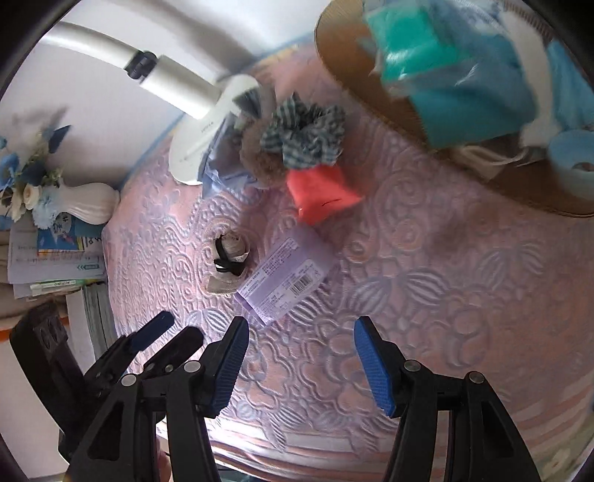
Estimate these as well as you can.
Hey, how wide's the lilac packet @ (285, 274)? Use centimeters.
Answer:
4.1
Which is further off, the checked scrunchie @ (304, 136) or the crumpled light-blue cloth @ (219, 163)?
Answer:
crumpled light-blue cloth
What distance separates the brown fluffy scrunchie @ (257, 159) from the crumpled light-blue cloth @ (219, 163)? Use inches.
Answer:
1.7
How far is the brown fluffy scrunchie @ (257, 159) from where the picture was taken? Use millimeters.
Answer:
143
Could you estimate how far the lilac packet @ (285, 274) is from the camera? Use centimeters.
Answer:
16.5
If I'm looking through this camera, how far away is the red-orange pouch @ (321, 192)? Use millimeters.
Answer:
157
